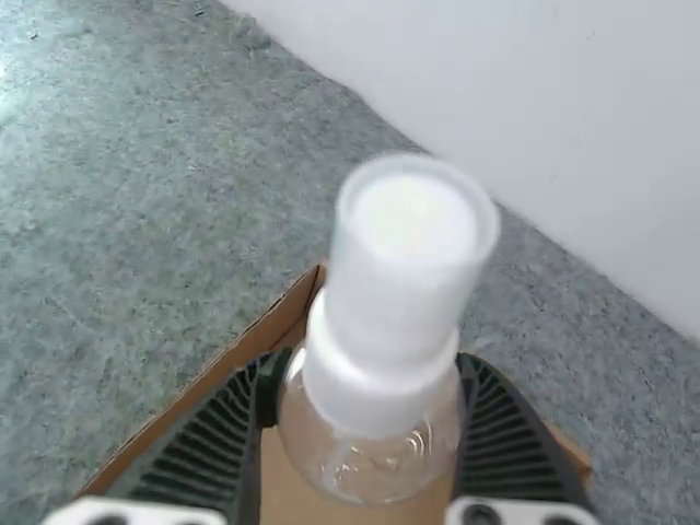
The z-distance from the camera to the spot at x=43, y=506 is 24.0cm.
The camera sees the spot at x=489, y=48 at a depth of 41.7cm.
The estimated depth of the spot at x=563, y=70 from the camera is 39.0cm.
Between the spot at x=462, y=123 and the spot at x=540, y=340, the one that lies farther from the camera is the spot at x=462, y=123.
